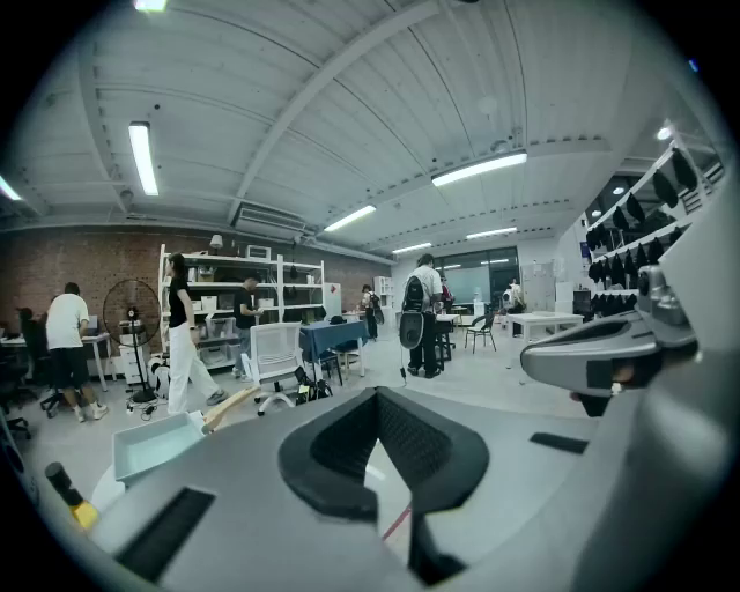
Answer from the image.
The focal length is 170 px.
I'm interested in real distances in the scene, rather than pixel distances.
Find the distance between pixel 246,179 and pixel 222,219. Reply in plain English.
Answer: The 3D distance between pixel 246,179 and pixel 222,219 comes to 1.4 m.
what depth is pixel 246,179 at
Reply in plain English.
Answer: The image puts pixel 246,179 at a depth of 1.6 m.
What's the depth to pixel 436,229? Reply in plain English.
Answer: The distance from the camera to pixel 436,229 is 3.9 m.
Judging from the image, how far is pixel 436,229 from pixel 435,334? Reply in plain English.
Answer: The actual distance between pixel 436,229 and pixel 435,334 is close to 2.9 m.
